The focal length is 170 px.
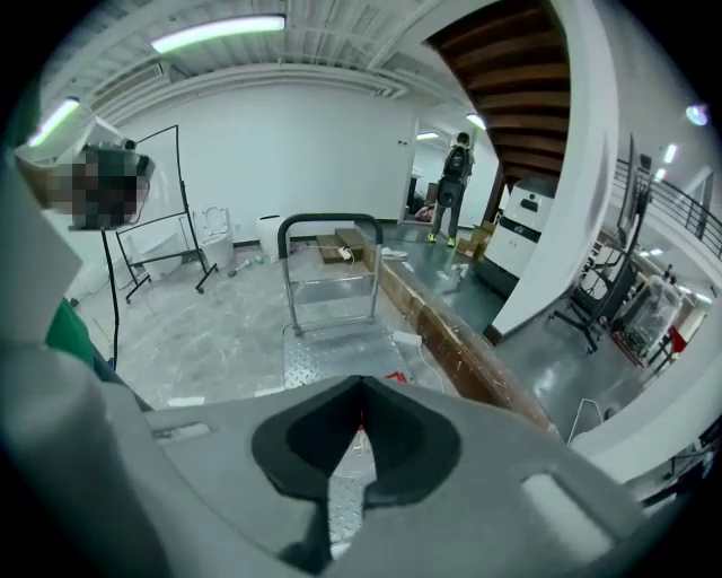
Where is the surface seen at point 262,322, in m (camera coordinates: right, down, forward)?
(-0.819, 0.237, 1.271)

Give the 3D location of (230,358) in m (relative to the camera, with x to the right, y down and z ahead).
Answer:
(-0.906, 0.447, 0.961)

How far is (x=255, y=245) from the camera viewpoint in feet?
8.383

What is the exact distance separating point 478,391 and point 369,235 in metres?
2.261

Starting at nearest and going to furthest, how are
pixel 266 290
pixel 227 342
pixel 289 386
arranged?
1. pixel 289 386
2. pixel 227 342
3. pixel 266 290

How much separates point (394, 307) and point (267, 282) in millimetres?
1365

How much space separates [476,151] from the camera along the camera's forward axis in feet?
8.360

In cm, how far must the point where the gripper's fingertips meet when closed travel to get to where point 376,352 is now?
88.8

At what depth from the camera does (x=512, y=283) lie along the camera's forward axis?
3.985 feet

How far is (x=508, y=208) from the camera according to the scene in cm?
116.0

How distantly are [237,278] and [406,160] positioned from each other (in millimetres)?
3244

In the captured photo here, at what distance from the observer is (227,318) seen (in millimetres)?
1240

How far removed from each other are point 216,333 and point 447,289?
6.382ft

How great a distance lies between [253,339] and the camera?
1.124 metres

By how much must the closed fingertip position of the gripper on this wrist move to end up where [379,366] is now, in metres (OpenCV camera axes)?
(0.099, 0.338, 0.765)

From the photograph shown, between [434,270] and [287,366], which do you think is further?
[434,270]

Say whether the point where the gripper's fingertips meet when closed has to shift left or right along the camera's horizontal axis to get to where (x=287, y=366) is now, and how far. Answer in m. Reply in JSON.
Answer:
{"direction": "left", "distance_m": 0.389}

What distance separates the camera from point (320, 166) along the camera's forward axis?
7.270ft

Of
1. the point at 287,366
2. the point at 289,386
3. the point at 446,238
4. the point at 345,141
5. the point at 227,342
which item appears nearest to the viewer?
the point at 289,386

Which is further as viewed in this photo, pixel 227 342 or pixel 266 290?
pixel 266 290

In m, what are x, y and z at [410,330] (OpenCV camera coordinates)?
(0.397, 0.306, 1.374)

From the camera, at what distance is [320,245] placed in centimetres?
246.1

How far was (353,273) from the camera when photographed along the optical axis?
2.045 m

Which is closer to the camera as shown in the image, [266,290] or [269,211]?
[266,290]

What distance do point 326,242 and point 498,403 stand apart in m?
2.677

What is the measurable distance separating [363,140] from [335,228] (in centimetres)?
154.4

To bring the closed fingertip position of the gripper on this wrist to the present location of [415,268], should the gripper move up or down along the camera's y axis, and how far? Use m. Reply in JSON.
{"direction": "up", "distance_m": 0.305}
